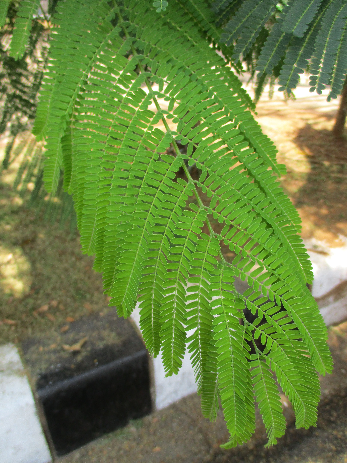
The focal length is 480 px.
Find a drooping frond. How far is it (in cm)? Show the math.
Position in the image: (268, 400)
Edges: (256, 354), (276, 442)
Size in the image = √((276 - 256)² + (442 - 354)²) = 90 px
Actual size ≈ 5.9 cm
Depth = focal length × actual size / size in the image = 480 × 5.9 / 90 = 31.5 cm
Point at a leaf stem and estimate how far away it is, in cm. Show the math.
Position in the image: (169, 129)
Edges: (119, 12), (222, 259)
Size in the image = √((222 - 119)² + (259 - 12)²) = 268 px
Actual size ≈ 18.4 cm
Depth = focal length × actual size / size in the image = 480 × 18.4 / 268 = 33.0 cm
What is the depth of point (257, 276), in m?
0.33
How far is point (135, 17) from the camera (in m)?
0.37
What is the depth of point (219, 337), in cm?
29.7
